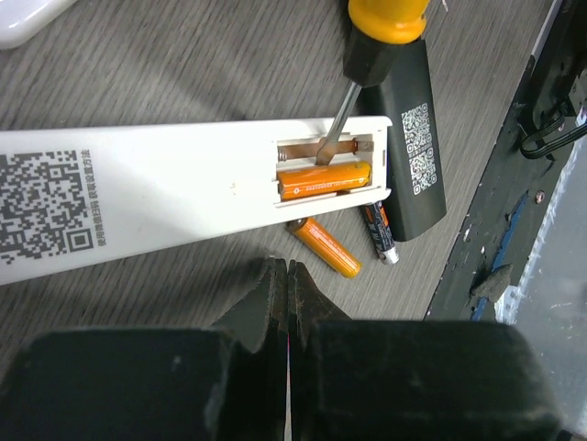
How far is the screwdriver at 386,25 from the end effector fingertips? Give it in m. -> 0.097 m
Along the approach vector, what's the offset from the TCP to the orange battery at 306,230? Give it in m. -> 0.011 m
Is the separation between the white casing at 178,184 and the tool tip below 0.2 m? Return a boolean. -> true
